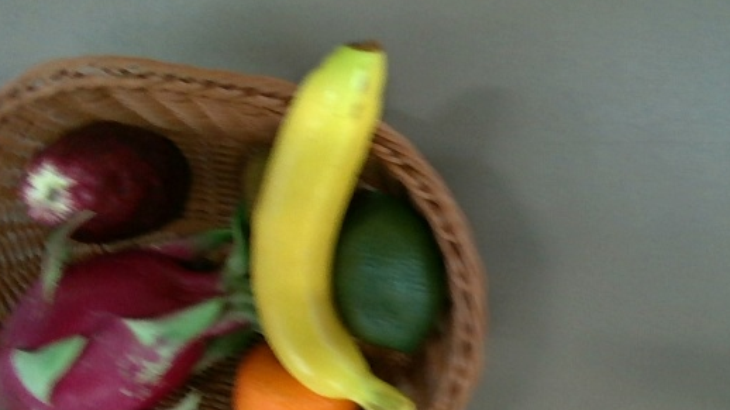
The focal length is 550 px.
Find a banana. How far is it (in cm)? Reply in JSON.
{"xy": [309, 234], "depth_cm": 27.4}
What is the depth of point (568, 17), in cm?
31.6
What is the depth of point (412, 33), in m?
0.333
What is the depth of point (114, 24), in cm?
36.5
